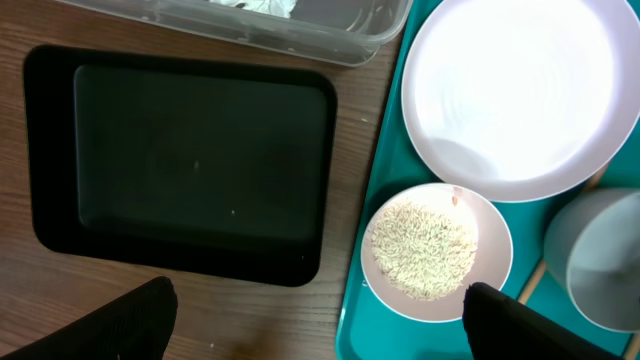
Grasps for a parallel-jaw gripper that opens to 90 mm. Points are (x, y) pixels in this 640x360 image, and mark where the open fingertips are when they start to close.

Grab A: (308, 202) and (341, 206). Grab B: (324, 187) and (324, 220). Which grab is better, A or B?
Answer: A

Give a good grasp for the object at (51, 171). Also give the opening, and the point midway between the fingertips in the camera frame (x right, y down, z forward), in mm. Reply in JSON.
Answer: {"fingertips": [[117, 269], [124, 222]], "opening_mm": 53, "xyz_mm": [-206, 67, 331]}

